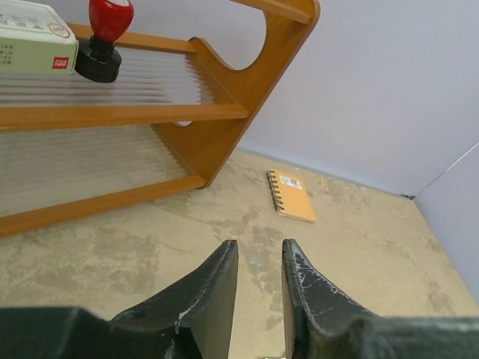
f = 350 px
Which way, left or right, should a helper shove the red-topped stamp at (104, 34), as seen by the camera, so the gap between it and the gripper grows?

Left

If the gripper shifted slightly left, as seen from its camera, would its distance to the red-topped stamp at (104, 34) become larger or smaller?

Smaller

